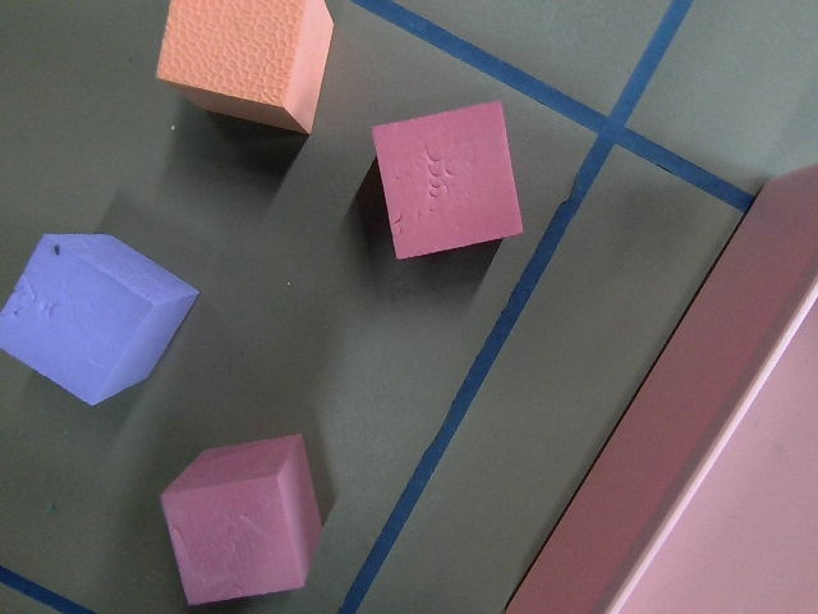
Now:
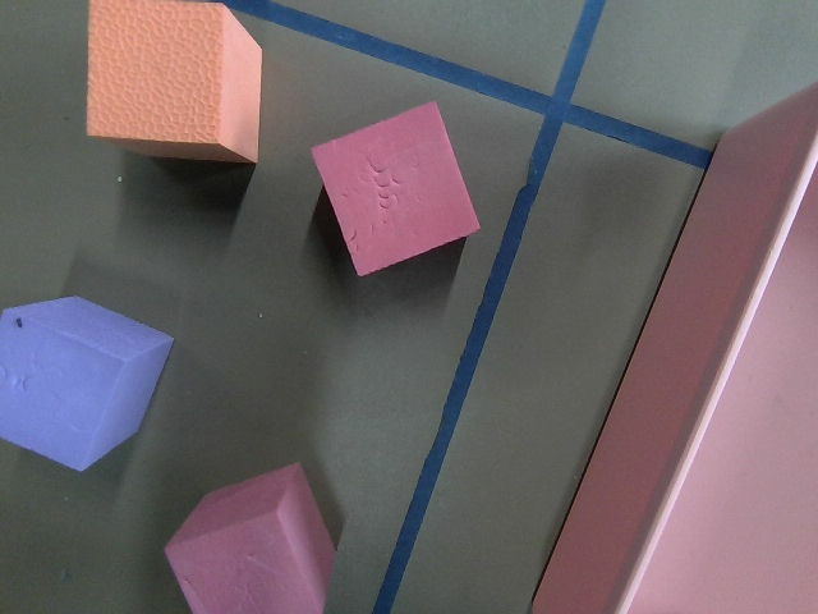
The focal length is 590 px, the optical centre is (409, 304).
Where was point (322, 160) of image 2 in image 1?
[380, 141]
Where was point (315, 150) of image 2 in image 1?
[375, 129]
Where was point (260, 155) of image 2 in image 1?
[314, 127]
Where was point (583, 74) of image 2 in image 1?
[642, 101]
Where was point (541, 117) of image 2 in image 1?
[594, 135]
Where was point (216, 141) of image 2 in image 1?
[281, 104]
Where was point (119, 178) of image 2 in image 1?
[173, 127]
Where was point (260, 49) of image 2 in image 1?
[332, 23]
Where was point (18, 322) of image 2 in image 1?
[56, 249]
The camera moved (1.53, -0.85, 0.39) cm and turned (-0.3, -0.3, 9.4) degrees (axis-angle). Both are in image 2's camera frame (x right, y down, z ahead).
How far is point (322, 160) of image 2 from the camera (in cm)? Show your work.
In image 1: (380, 141)
Lens distortion: small
With the camera's turn undone = (380, 141) rotated by (0.3, 0.3, -9.4) degrees = (357, 144)
Parallax in x = 357 - 322 = 35 px
Pixels from centre = 357 - 409 = -52 px
Depth = (focal length · move right - pixels from centre · move ahead) / parallax = (590 · 1.53 - (-52) · 0.39) / 35 = (902.7 - (-20.28)) / 35 = 922.98 / 35 = 26.4 cm
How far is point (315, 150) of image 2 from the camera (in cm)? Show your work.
In image 1: (375, 129)
Lens distortion: small
With the camera's turn undone = (375, 129) rotated by (0.3, 0.3, -9.4) degrees = (350, 133)
Parallax in x = 350 - 315 = 35 px
Pixels from centre = 350 - 409 = -59 px
Depth = (focal length · move right - pixels from centre · move ahead) / parallax = (590 · 1.53 - (-59) · 0.39) / 35 = (902.7 - (-23.01)) / 35 = 925.71 / 35 = 26.4 cm
